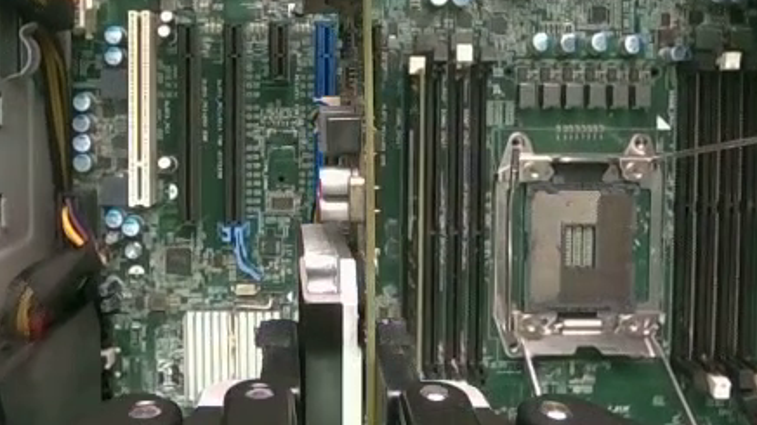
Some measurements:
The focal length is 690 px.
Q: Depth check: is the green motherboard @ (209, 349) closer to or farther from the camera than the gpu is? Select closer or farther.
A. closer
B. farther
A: B.
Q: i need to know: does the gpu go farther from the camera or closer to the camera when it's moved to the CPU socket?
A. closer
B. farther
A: B.
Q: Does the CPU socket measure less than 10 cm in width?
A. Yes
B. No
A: A.
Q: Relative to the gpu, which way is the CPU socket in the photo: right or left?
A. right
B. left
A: A.
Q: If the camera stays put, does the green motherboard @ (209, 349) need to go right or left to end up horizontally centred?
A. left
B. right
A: B.
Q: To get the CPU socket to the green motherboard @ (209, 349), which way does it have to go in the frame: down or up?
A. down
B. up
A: A.
